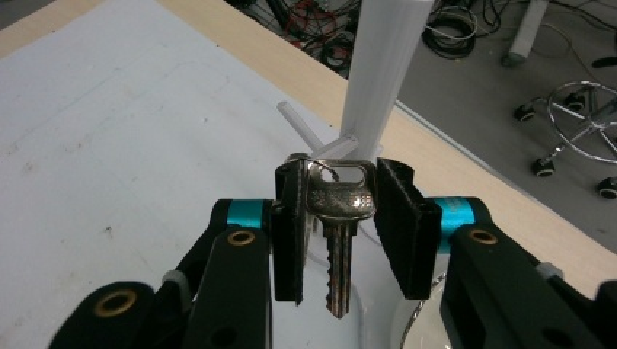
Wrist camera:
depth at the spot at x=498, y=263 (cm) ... 6.1
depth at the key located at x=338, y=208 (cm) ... 9.1
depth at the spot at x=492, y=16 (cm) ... 139.7
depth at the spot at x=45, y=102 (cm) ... 39.0
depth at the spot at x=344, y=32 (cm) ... 133.2
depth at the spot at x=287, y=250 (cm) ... 7.8
